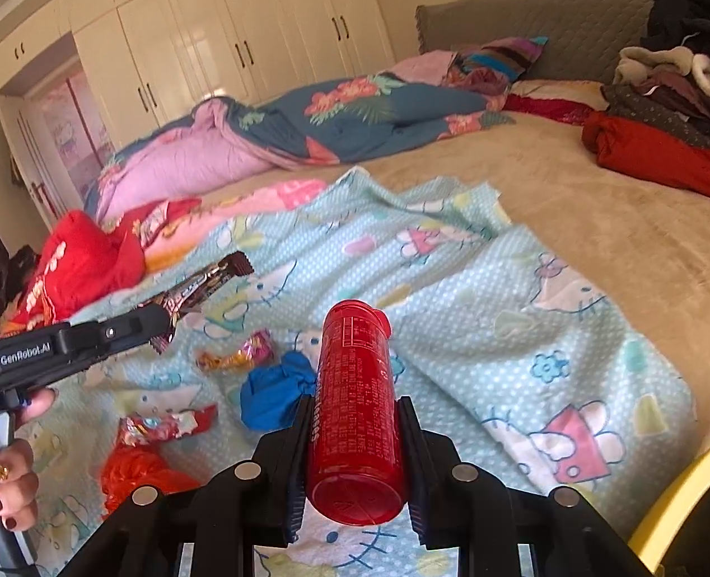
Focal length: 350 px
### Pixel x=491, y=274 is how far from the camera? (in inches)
11 inches

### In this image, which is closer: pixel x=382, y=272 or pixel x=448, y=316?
pixel x=448, y=316

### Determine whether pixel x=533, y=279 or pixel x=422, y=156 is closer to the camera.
pixel x=533, y=279

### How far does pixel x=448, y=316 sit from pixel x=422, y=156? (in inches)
23 inches

